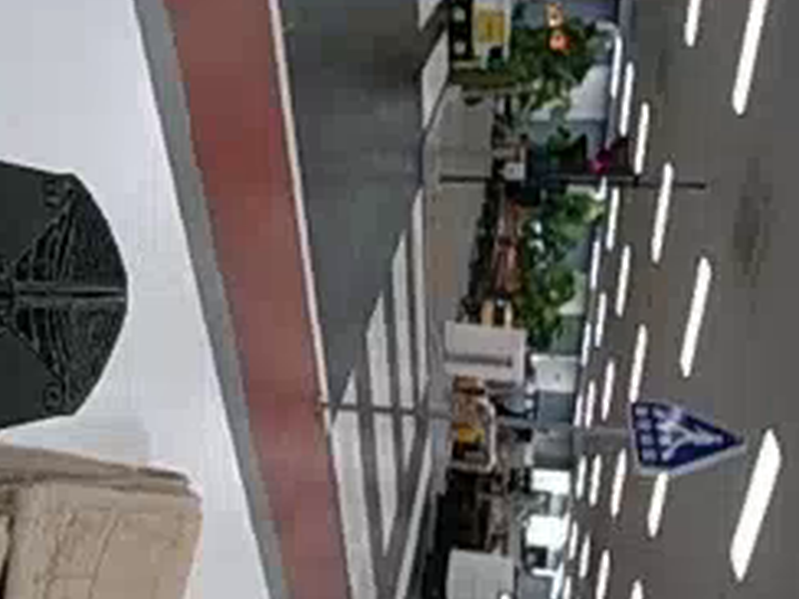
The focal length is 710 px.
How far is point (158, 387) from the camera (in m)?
0.431
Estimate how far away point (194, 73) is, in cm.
219.9
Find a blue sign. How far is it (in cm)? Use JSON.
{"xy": [679, 436], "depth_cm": 323.4}
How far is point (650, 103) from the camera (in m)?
10.213
